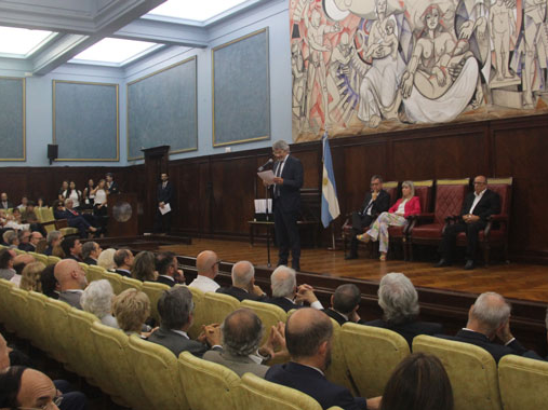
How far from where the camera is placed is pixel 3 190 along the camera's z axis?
13932 mm

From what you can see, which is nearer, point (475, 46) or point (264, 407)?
point (264, 407)

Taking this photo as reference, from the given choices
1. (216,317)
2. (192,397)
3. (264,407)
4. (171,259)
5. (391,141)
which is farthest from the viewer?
(391,141)

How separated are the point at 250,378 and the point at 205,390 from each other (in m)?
0.31

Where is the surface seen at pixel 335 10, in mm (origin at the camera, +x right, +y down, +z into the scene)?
(970, -3067, 8491)

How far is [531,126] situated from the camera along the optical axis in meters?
6.11

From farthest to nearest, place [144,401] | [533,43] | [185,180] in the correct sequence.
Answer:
[185,180] > [533,43] > [144,401]

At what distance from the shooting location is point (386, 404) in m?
1.44

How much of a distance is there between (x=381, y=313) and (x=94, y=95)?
41.4 feet

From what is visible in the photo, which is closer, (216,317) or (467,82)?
(216,317)

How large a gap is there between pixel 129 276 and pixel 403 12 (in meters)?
5.22

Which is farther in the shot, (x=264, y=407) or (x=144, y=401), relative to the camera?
(x=144, y=401)

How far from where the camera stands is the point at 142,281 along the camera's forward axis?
4.29 m

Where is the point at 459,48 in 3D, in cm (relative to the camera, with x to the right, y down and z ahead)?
(233, -197, 673)

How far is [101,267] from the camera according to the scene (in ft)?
16.1

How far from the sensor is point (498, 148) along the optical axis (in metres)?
6.42

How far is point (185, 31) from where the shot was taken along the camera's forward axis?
37.6ft

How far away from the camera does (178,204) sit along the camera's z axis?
13.0 meters

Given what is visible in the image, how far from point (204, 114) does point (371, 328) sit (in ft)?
33.7

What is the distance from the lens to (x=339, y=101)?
28.0 ft

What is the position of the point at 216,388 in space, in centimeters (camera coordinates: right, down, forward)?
(-21, 68, 199)

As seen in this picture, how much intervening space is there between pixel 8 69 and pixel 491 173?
12.5 metres

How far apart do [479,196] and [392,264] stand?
4.04 ft
